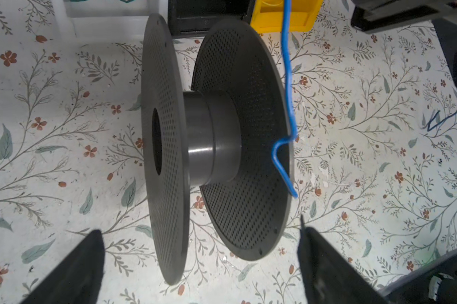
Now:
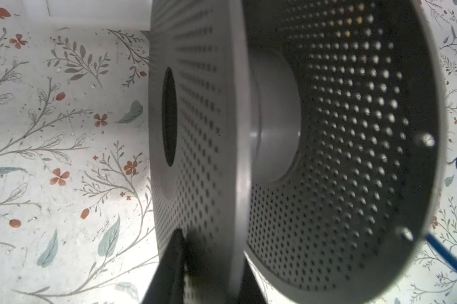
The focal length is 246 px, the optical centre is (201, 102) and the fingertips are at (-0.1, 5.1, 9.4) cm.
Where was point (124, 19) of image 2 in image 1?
[128, 34]
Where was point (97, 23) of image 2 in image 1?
[108, 39]
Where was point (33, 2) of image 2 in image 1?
[65, 29]
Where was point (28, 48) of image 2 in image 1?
[61, 61]
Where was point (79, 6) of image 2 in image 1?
[95, 28]
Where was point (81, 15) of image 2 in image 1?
[97, 35]
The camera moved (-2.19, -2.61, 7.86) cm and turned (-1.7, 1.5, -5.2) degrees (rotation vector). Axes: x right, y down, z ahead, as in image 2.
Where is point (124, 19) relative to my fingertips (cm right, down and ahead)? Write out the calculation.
Match in image 1: (128, 34)
Lens distortion: small
With the camera's turn undone = (128, 34) rotated by (1.7, -1.5, 5.2) degrees = (127, 19)
Parallax in x = 127 - 124 = 3 px, too small to triangulate
Depth by eye ≈ 21.4 cm
Right of the camera ≈ -6.7 cm
Down from the camera ≈ -6.8 cm
From the fingertips = (right, down, depth) - fingertips = (-6.7, -6.8, 21.4) - (-0.1, 5.1, 9.4) = (-6.6, -11.9, 12.0) cm
Between the fingers? no
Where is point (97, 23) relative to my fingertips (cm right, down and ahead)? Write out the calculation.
Match in image 1: (108, 39)
Lens distortion: small
With the camera's turn undone = (108, 39) rotated by (1.7, -1.5, 5.2) degrees = (106, 22)
Parallax in x = 106 - 97 = 9 px, too small to triangulate
Depth by eye ≈ 20.8 cm
Right of the camera ≈ -8.8 cm
Down from the camera ≈ -6.2 cm
From the fingertips = (right, down, depth) - fingertips = (-8.8, -6.2, 20.8) - (-0.1, 5.1, 9.4) = (-8.7, -11.3, 11.4) cm
Between the fingers? no
